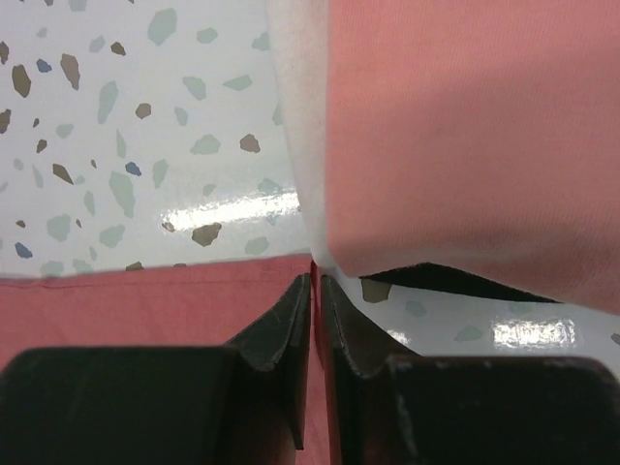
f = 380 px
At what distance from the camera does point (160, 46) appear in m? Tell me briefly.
The camera sees point (160, 46) at a depth of 0.190 metres.
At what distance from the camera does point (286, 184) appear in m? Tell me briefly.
The camera sees point (286, 184) at a depth of 0.180 metres.
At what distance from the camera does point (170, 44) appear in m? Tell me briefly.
The camera sees point (170, 44) at a depth of 0.189 metres.
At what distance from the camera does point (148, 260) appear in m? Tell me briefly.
The camera sees point (148, 260) at a depth of 0.212 metres.
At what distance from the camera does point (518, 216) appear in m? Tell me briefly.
The camera sees point (518, 216) at a depth of 0.078 metres.
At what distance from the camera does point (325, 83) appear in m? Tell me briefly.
The camera sees point (325, 83) at a depth of 0.117 metres.
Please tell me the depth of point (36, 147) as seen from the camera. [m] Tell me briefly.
Seen from the camera, point (36, 147) lies at a depth of 0.228 metres.
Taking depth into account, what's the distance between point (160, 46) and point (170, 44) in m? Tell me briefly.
Straight-line distance, point (160, 46) to point (170, 44): 0.006 metres.
